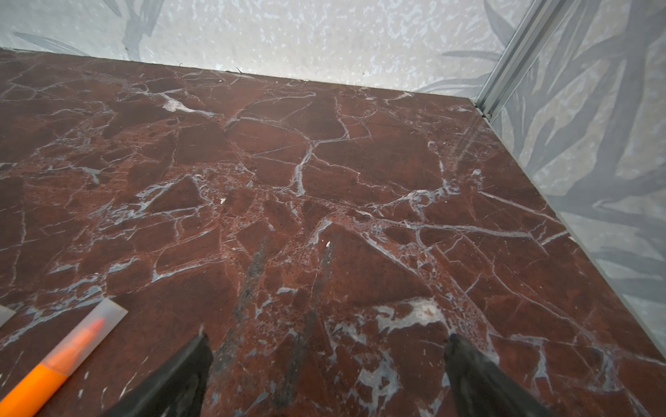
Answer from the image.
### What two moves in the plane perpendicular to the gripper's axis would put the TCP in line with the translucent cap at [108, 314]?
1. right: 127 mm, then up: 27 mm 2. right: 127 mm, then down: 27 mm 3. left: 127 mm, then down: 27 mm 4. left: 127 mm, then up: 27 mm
3

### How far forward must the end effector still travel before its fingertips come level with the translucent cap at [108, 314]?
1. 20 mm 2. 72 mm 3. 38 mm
3

